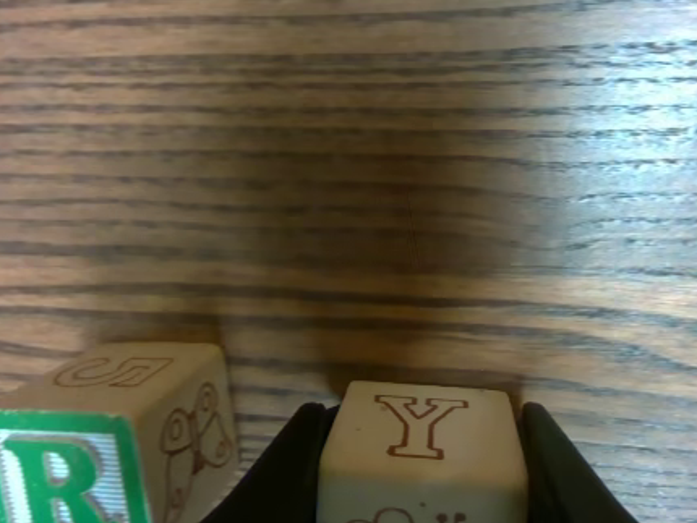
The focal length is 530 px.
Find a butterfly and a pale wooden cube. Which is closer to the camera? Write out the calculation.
Butterfly: pixel (196, 441), depth ≈ 9.8 cm
Pale wooden cube: pixel (423, 462), depth ≈ 7.7 cm
Compare the depths: 7.7 < 9.8
Closer to the camera: pale wooden cube
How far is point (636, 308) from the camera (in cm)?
9.6
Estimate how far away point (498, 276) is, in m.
0.10
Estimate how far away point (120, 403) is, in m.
0.08
